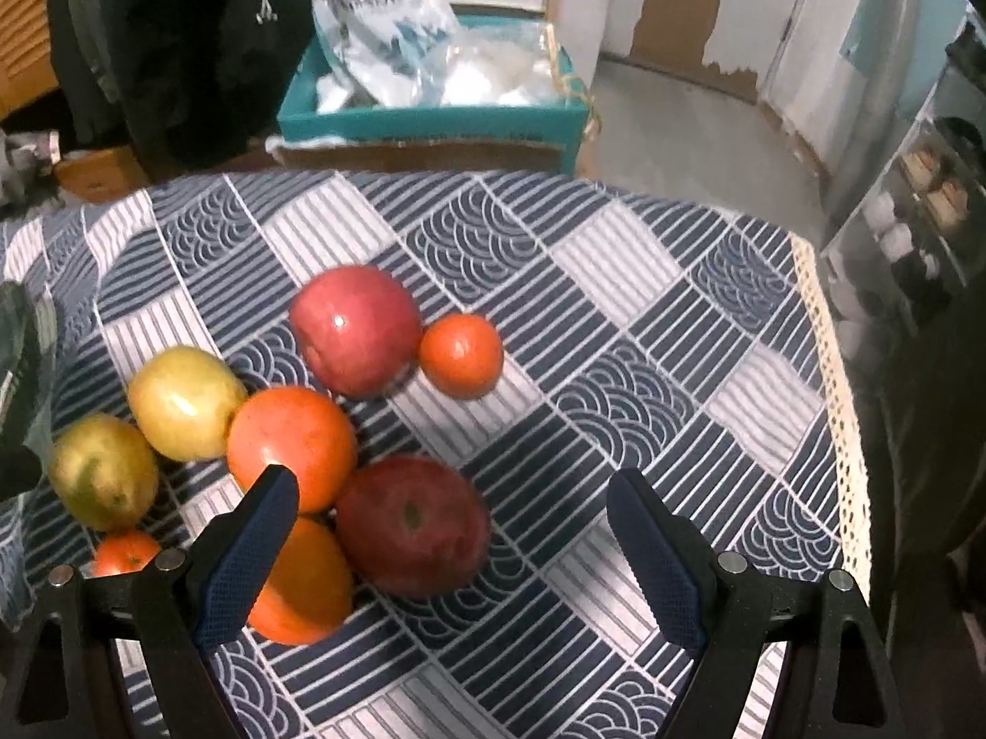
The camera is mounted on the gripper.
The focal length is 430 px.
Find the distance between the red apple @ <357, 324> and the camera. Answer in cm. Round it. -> It's about 20 cm away.
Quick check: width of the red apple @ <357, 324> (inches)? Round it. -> It's about 3 in across.
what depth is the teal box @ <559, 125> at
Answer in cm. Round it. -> The teal box @ <559, 125> sits about 42 cm away.
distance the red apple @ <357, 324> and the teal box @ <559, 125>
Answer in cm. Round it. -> I'd say 37 cm.
